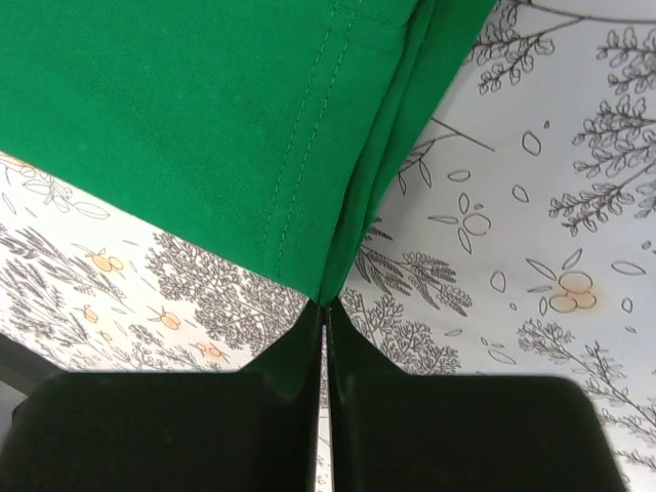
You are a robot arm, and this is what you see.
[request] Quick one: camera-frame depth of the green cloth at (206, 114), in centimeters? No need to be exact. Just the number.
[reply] 13
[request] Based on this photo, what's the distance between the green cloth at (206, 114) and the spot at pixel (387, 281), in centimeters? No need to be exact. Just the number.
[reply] 9
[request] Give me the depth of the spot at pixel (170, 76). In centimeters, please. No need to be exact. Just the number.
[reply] 13
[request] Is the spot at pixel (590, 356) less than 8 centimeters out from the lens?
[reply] No.
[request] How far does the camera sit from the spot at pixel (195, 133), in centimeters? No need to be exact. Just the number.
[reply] 14
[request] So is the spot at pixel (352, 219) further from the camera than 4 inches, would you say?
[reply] Yes.
